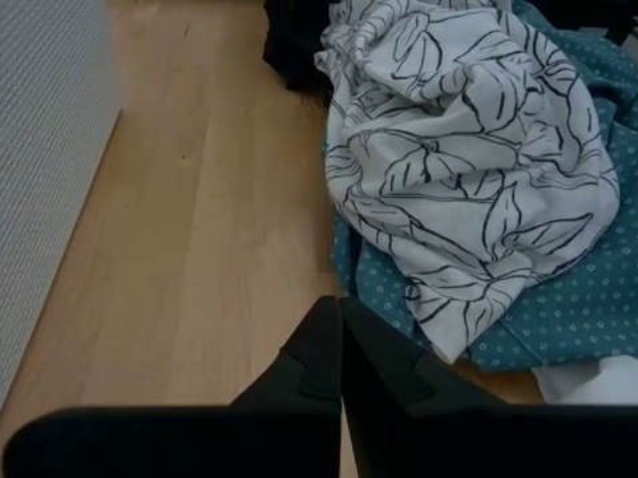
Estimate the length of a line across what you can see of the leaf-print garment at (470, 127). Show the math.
Physical size ≈ 15.0 cm
Endpoints: (344, 217), (566, 60)
Size in the image = sqrt((566 - 344)^2 + (217 - 60)^2) = 272 px
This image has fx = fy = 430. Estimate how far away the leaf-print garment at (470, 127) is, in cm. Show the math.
Distance from the camera = focal length * physical size / size in the image = 430 * 15.0 / 272 = 23.7 cm
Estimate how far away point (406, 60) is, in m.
0.248
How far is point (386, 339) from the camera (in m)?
0.081
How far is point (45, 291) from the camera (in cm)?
23.2
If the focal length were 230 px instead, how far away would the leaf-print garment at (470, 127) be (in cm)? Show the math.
Distance from the camera = focal length * physical size / size in the image = 230 * 15.0 / 272 = 12.7 cm
